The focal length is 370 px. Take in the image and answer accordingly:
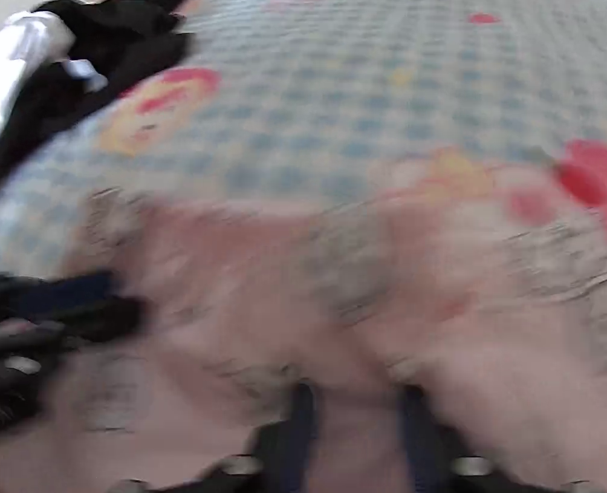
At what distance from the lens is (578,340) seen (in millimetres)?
116

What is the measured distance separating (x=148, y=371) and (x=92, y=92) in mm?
324

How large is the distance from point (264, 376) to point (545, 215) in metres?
0.15

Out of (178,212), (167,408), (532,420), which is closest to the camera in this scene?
(532,420)

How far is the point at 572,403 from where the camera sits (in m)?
0.10

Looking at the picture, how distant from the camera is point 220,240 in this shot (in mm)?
185

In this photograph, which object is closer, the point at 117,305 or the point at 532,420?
the point at 532,420

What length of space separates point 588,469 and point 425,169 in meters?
0.16

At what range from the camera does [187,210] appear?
200 millimetres

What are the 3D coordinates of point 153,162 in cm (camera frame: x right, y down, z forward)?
(-10.4, -6.0, 23.8)

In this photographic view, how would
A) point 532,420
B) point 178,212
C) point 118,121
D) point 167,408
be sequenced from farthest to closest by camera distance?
1. point 118,121
2. point 178,212
3. point 167,408
4. point 532,420

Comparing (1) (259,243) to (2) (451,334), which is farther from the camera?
(1) (259,243)

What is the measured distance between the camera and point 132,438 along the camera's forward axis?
0.13 m

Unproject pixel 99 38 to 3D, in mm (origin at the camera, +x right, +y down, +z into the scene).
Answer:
(-248, -253, 344)

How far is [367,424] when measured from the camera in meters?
0.12

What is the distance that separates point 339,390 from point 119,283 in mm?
127

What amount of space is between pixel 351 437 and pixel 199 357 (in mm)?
73

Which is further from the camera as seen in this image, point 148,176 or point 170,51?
point 170,51

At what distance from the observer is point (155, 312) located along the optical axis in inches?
6.75

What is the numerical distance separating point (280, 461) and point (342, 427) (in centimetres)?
4.8

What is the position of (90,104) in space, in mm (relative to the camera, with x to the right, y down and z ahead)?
(-222, -152, 321)

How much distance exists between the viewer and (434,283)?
145mm

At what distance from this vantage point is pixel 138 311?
0.556 feet
